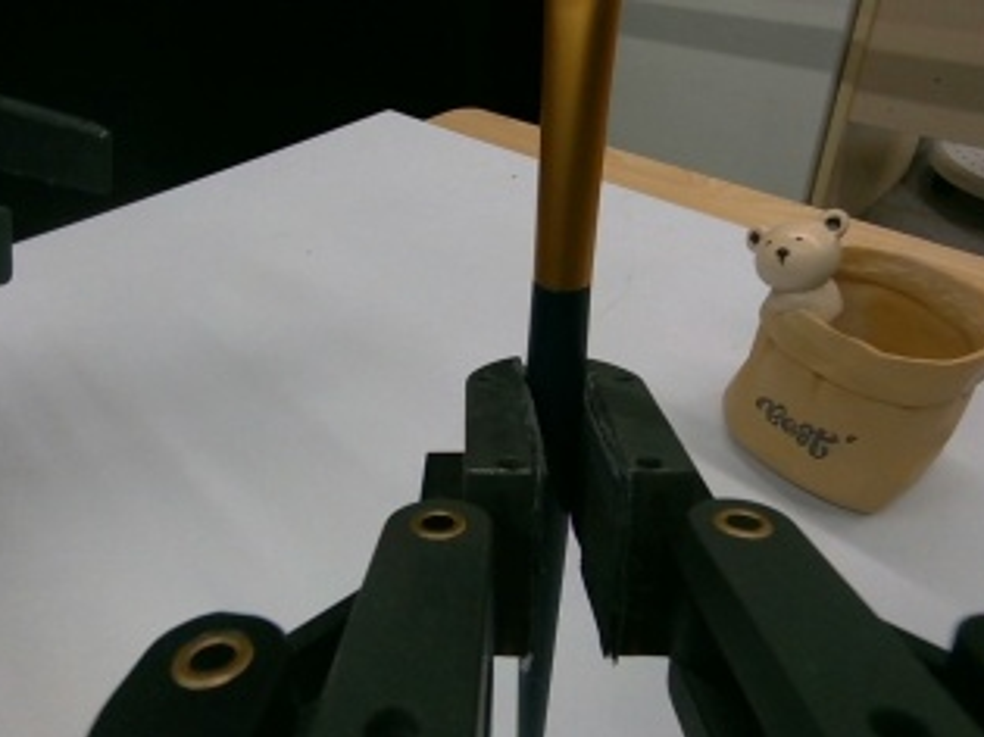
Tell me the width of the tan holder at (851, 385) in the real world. about 6.9cm
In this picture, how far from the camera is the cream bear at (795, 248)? about 22.7cm
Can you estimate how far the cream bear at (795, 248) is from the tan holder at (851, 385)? about 5.0cm
